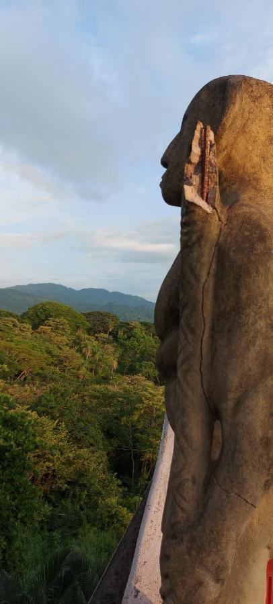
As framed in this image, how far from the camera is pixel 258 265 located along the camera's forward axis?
5.90 ft

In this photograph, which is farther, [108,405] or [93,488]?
[108,405]

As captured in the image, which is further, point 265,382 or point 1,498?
point 1,498

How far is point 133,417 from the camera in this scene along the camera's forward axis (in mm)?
19188

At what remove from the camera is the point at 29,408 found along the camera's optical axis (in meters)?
17.2

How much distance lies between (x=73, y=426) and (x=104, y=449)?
72.0 inches

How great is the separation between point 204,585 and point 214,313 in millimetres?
1058

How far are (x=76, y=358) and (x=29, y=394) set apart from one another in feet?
34.8

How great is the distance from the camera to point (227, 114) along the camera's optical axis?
2.11 metres

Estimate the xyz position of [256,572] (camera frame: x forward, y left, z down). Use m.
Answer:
(1.84, -0.49, 1.10)

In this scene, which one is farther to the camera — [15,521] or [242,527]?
[15,521]

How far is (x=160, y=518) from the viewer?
394 centimetres

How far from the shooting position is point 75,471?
14914mm

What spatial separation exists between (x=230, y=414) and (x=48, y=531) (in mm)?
13348

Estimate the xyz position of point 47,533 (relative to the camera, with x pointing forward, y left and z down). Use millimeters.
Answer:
(12211, 2414, 6277)

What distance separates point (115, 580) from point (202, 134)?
3467 millimetres

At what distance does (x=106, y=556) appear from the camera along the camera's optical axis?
9.48 meters

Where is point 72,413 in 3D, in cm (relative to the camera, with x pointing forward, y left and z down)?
(1761, 251, 435)

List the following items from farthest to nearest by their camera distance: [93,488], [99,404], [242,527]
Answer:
[99,404] → [93,488] → [242,527]

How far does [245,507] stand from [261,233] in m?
1.08

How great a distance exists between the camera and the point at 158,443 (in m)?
19.0

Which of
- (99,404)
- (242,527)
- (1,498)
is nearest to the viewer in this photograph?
(242,527)

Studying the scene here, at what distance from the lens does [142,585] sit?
9.92 feet
